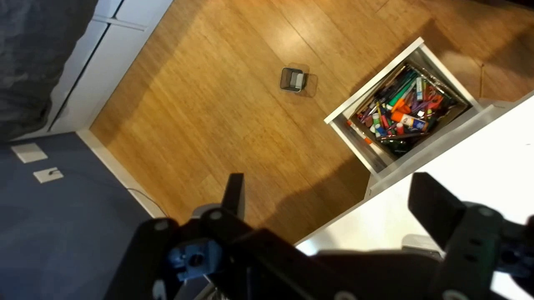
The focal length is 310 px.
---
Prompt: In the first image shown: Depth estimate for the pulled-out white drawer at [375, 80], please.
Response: Somewhere near 84 cm.

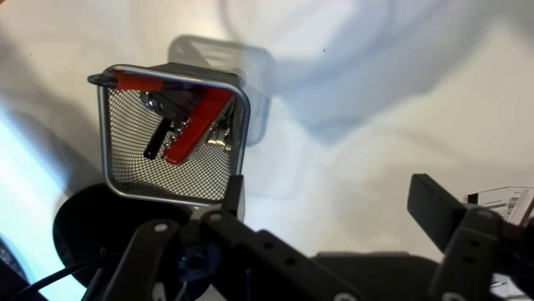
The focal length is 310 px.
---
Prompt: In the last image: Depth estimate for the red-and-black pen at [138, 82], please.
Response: Estimated at 20 cm.

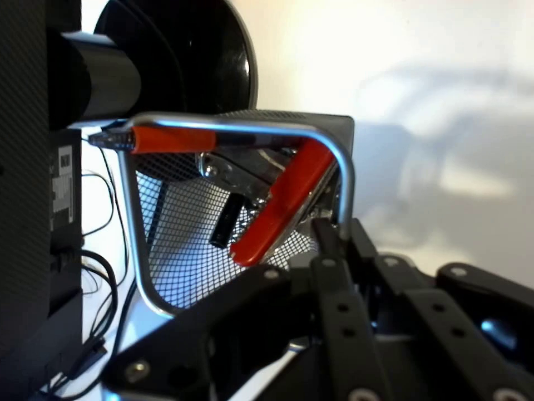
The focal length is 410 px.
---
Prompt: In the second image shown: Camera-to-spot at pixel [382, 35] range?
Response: About 29 cm from the camera.

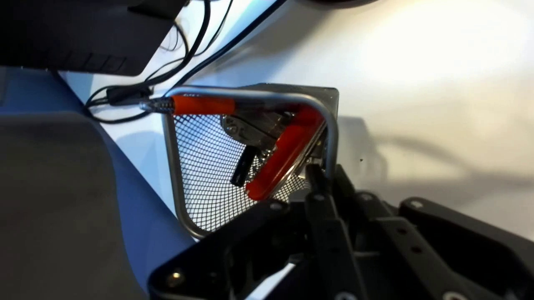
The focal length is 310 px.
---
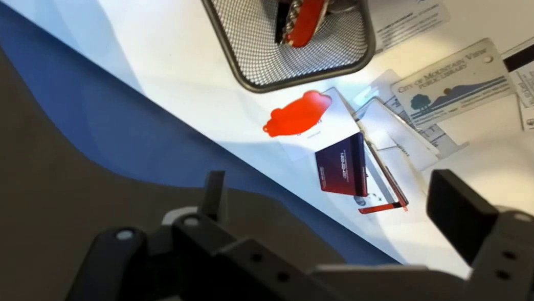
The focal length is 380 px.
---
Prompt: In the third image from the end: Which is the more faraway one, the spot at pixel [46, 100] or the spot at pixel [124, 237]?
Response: The spot at pixel [124, 237] sits farther back.

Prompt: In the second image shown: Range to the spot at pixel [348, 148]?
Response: Roughly 34 cm.

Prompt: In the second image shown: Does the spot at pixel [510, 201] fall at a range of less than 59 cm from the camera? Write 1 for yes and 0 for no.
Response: 1

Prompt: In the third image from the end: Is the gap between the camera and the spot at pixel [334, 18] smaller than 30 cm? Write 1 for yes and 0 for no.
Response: 0

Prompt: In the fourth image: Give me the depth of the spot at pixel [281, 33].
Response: 37 cm.

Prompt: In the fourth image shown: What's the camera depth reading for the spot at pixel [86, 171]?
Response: I'd say 29 cm.

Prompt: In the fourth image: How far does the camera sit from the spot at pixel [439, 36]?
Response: That's 30 cm.

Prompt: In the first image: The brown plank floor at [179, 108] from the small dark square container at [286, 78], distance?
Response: About 64 cm.

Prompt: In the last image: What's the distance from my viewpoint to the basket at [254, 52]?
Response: The basket at [254, 52] sits about 26 cm away.

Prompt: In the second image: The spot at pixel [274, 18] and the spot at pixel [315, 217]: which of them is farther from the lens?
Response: The spot at pixel [315, 217] is further.

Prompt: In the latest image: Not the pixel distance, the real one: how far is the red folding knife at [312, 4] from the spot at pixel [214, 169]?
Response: 25 cm or so.

